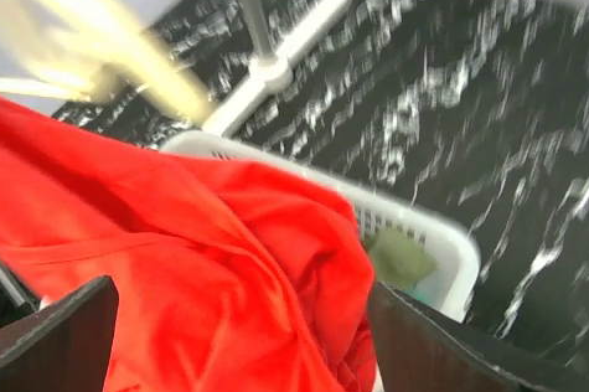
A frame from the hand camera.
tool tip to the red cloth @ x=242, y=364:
13.9 cm
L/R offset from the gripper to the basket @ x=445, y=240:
16.9 cm to the right
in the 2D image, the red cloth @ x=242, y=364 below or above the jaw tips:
below
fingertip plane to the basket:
16.5 cm
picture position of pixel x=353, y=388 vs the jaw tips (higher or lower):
lower
